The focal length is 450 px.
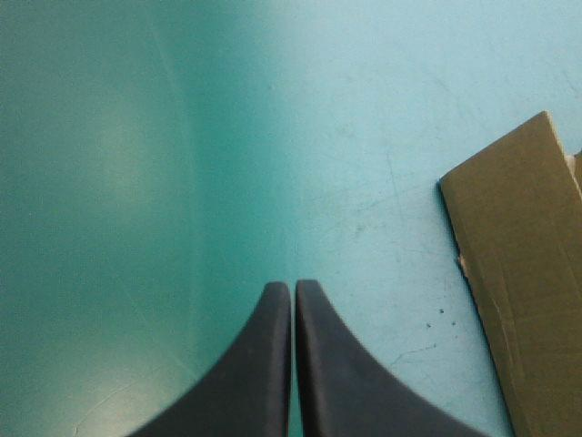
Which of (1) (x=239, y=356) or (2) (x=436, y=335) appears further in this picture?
(2) (x=436, y=335)

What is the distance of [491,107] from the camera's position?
13.45 inches

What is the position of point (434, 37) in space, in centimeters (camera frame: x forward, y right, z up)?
(36.3, 11.7, 12.7)

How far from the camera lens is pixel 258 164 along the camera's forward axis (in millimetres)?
333

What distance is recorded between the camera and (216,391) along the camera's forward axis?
0.070 meters

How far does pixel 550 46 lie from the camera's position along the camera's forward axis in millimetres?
355

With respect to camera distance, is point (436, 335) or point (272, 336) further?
point (436, 335)

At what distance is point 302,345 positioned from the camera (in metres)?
0.093

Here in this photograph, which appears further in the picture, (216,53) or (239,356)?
(216,53)

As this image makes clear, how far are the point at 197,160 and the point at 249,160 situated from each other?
3.8cm

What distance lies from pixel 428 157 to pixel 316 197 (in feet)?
0.293

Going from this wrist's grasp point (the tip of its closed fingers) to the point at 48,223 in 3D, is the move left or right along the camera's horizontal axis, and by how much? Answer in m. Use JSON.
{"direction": "left", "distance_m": 0.167}

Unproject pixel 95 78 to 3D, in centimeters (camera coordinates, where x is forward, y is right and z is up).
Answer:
(35.4, -15.0, 9.2)

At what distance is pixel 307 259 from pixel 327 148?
0.084m

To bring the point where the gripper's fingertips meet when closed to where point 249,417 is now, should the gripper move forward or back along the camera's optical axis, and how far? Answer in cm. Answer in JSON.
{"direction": "back", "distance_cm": 5.8}

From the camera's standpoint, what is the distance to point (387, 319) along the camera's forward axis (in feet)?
0.967

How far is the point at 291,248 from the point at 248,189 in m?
0.054

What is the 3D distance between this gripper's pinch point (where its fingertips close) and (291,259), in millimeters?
189

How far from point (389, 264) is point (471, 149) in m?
0.107

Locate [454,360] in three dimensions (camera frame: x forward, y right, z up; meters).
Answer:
(0.295, 0.108, -0.107)

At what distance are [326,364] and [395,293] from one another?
0.769ft

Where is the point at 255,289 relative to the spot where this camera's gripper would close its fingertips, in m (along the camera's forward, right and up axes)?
(0.177, -0.023, -0.031)

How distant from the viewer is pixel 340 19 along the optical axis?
37.2cm

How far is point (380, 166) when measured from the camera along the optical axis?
329 millimetres

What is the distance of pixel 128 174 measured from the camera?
0.331 meters
